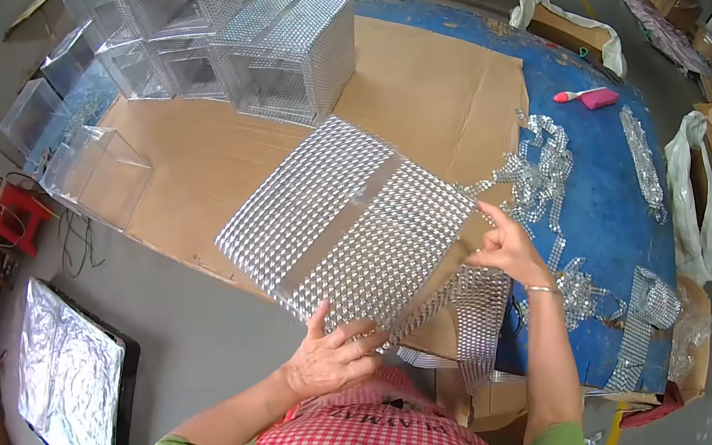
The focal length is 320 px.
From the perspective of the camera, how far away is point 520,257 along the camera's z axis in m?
0.35

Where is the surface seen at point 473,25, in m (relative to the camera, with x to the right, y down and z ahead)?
(0.410, -0.727, 0.941)

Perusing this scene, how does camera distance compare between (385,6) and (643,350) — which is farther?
(385,6)

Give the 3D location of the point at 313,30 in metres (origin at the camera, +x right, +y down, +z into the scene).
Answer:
(-0.091, -0.388, 0.559)

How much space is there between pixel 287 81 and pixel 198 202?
0.41 metres

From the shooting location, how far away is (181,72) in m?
0.75

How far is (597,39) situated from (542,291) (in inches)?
63.66

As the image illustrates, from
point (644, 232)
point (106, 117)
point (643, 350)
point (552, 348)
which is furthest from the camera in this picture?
point (106, 117)

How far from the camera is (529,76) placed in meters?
0.86

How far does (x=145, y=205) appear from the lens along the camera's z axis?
27.56 inches

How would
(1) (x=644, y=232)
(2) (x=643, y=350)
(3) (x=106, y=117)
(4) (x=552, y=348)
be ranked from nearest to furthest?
1. (4) (x=552, y=348)
2. (2) (x=643, y=350)
3. (1) (x=644, y=232)
4. (3) (x=106, y=117)

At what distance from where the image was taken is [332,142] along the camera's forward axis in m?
0.45

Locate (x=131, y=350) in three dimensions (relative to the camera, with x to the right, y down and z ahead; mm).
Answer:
(-1049, 562, 1112)

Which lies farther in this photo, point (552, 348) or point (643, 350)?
point (643, 350)

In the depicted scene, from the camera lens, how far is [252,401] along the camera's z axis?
12.58 inches

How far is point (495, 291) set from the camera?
1.398 ft

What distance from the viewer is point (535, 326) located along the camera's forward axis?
13.52 inches

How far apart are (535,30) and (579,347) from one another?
1385mm

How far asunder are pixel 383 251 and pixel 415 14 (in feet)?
3.23

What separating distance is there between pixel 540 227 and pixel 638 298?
350 millimetres

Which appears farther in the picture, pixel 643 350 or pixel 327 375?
pixel 643 350

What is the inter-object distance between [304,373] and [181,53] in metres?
0.83

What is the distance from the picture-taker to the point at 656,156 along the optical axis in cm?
72.1
